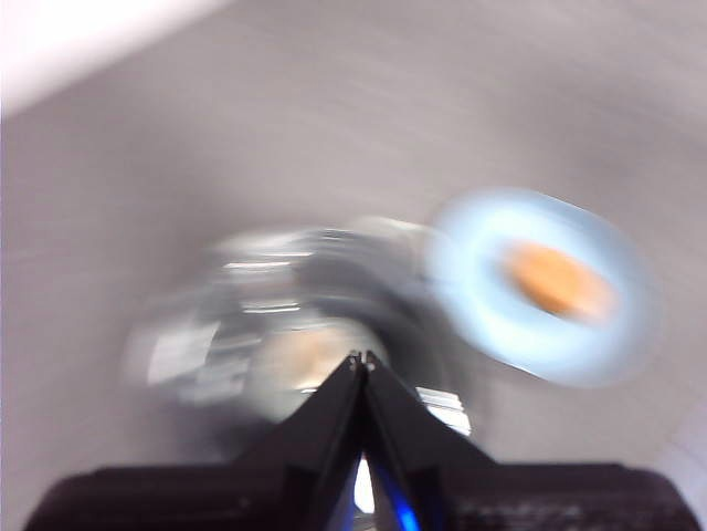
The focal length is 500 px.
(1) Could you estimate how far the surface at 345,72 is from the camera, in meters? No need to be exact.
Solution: about 0.69 meters
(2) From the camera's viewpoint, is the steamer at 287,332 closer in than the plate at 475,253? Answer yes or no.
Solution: yes
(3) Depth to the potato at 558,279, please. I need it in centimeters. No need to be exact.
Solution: about 54 centimeters
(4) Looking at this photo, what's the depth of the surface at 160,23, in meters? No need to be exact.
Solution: about 0.70 meters
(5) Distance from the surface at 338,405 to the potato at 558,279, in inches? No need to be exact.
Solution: about 19 inches
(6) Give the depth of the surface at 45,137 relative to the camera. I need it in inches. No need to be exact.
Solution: about 25 inches
